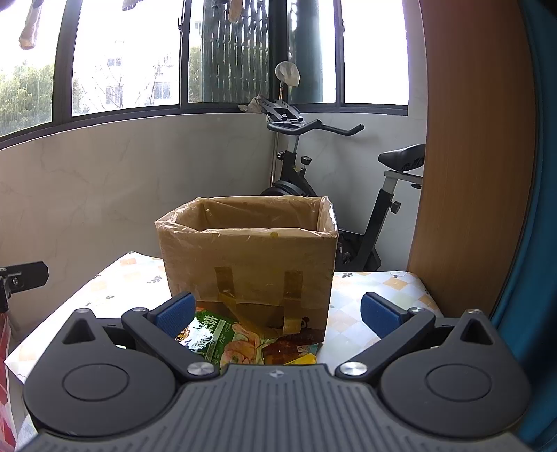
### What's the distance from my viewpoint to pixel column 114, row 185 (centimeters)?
113.8

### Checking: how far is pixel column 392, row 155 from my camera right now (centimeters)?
94.6

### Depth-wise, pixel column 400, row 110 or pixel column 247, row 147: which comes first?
pixel column 400, row 110

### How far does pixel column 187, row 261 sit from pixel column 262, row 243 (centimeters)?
14.0

